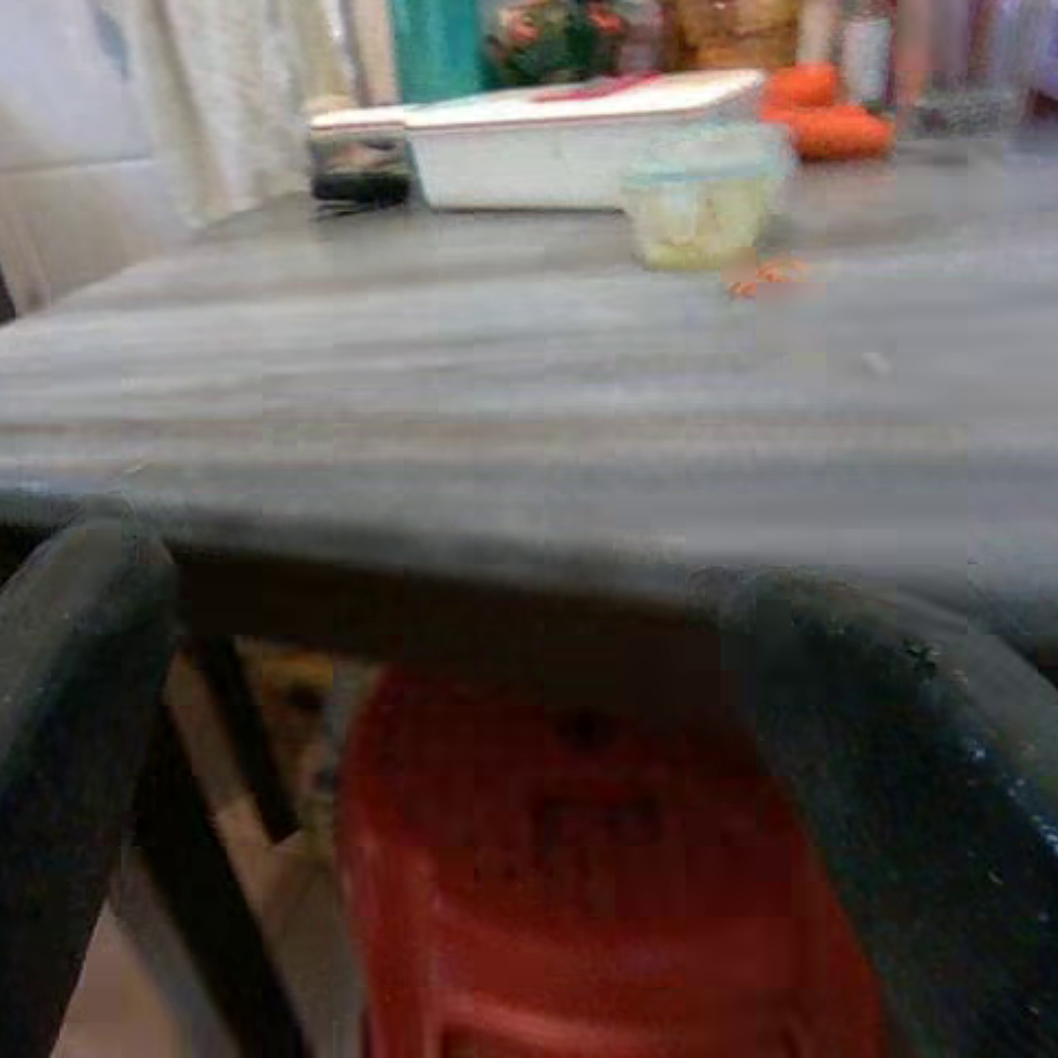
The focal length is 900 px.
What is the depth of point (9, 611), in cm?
7.7
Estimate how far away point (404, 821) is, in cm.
48.0
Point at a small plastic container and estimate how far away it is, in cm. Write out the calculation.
Pixel: (704, 186)
Opposite edges: (625, 204), (778, 190)
Size in pixels = sqrt((778 - 625)^2 + (204 - 190)^2) = 154 px
Physical size ≈ 6.3 cm
Distance from the camera = focal length * physical size / size in pixels = 900 * 6.3 / 154 = 36.8 cm
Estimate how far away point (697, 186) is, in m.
0.37
